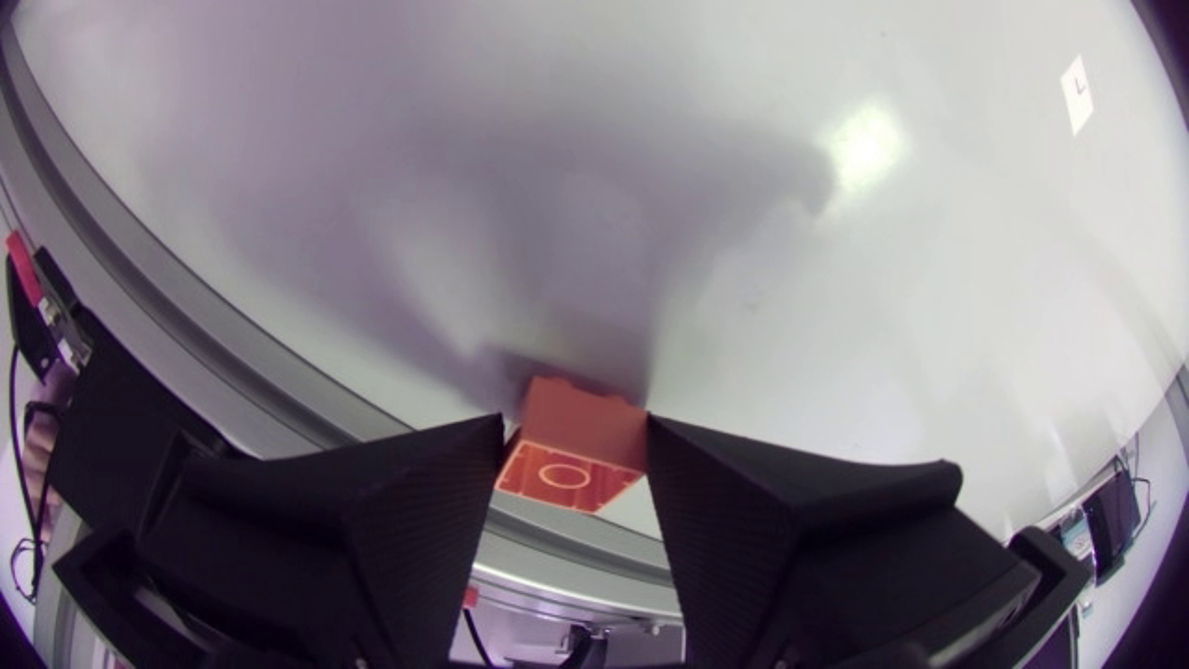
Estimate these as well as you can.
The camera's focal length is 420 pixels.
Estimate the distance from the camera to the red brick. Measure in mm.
112 mm

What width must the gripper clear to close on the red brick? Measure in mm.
37 mm

